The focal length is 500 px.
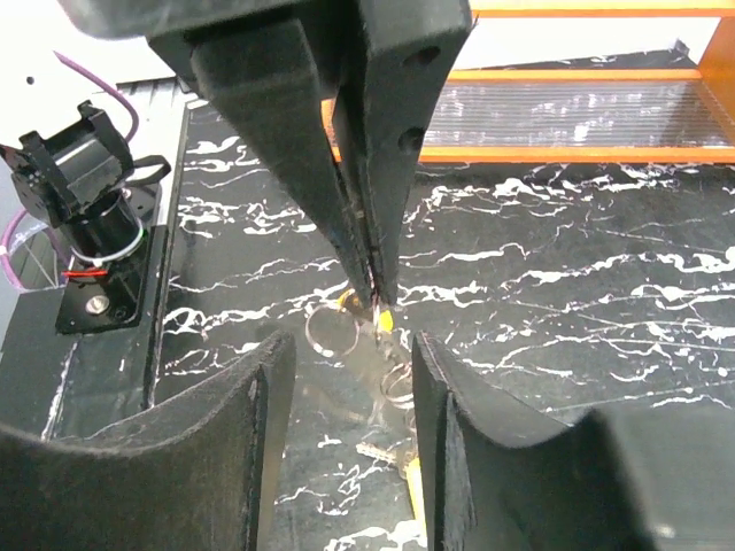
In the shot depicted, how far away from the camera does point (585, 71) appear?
0.65 metres

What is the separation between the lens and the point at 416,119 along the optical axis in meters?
0.12

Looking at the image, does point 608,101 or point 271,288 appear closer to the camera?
point 271,288

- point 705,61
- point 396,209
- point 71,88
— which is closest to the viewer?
point 396,209

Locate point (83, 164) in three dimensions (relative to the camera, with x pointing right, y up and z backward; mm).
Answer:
(-217, 85, -383)

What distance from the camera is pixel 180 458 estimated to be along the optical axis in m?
0.06

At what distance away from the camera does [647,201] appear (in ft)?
1.69

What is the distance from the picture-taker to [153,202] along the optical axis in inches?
20.82

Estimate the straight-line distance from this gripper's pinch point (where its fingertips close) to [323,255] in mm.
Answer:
335

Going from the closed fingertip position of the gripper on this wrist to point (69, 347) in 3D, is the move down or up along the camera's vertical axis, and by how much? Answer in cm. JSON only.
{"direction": "down", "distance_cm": 4.1}

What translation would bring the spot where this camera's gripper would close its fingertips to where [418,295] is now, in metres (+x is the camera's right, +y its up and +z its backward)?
(0.051, 0.001, -0.295)

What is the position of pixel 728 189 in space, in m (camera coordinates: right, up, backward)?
(0.388, 0.092, -0.523)

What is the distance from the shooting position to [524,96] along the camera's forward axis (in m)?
0.64

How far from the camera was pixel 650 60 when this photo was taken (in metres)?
0.71

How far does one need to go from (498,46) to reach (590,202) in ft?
1.02

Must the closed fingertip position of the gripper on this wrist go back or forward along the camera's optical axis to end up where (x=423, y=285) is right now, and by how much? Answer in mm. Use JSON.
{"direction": "forward", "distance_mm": 303}

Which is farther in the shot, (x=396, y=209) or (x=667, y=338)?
(x=667, y=338)

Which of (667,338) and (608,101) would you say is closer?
(667,338)

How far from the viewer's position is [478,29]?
683mm

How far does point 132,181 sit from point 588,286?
0.47 metres

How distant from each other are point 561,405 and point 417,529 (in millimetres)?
142

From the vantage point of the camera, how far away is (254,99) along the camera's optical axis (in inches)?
3.84

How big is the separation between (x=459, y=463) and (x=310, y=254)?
421mm

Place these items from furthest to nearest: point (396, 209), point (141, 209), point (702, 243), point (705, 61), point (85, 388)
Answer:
point (705, 61), point (141, 209), point (702, 243), point (85, 388), point (396, 209)

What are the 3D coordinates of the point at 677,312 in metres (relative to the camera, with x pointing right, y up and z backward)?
(0.268, -0.032, -0.422)

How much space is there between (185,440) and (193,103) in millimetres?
679

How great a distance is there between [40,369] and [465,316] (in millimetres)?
354
